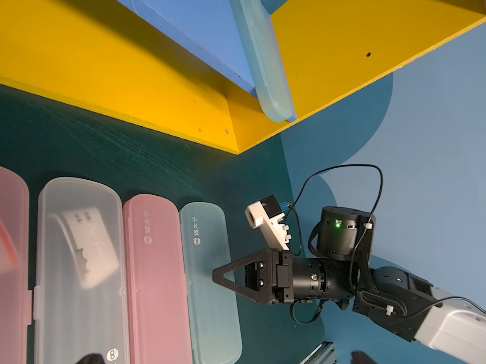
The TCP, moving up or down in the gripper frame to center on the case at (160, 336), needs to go 5.9in down.
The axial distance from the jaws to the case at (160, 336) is 5.1in.
